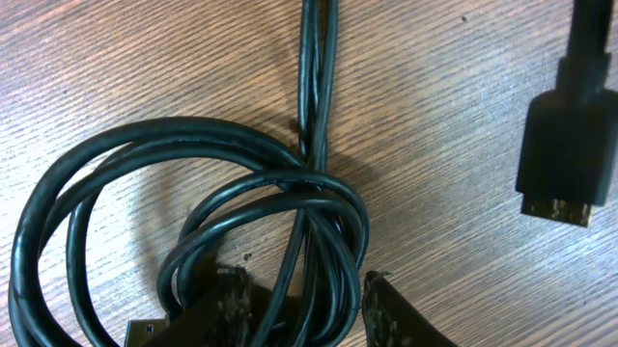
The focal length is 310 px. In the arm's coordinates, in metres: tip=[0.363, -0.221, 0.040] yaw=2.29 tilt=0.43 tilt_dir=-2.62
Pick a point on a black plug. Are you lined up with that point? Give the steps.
Black plug: at (558, 158)
Spot straight below the gripper: (299, 252)
Error right in the image ≈ 0.046 m
Error up in the image ≈ 0.038 m
Image right, in the arm's axes = (cos(yaw), sin(yaw)) = (cos(2.29), sin(2.29)) = (-0.659, 0.752)
Image up, in the arm's axes = (-sin(yaw), cos(yaw)) = (-0.752, -0.659)
Move = error right × image right + error up × image up = 0.046 × (-0.659, 0.752) + 0.038 × (-0.752, -0.659) = (-0.059, 0.010) m
Goal = tip + move = (0.363, -0.221) + (-0.059, 0.010) = (0.304, -0.211) m
Distance to move = √((-0.059)² + 0.010²) = 0.060 m
Lined up (within 0.02 m)? 0.060 ≥ 0.02, so no
